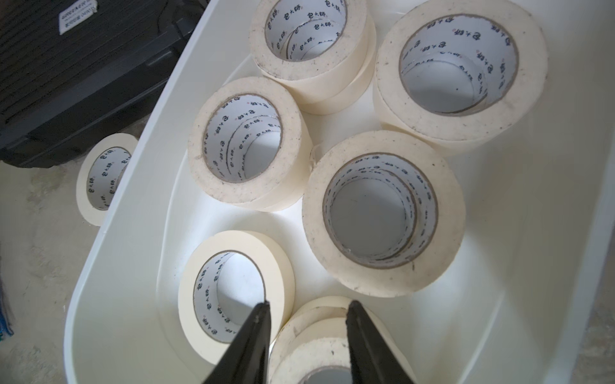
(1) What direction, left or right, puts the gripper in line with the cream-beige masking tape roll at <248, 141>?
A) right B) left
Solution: B)
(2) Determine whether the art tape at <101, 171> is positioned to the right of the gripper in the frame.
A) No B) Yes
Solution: A)
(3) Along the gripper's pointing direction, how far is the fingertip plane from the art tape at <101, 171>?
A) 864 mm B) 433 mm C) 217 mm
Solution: C)
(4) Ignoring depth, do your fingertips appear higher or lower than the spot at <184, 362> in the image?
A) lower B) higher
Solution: B)
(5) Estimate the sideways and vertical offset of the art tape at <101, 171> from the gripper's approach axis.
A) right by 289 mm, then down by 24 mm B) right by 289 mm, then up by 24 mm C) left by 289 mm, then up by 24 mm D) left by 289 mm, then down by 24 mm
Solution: D)
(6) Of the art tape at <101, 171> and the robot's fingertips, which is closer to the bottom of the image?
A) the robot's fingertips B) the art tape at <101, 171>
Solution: A)
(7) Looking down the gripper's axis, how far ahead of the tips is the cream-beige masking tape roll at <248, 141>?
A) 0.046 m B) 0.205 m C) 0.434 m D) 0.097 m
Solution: B)
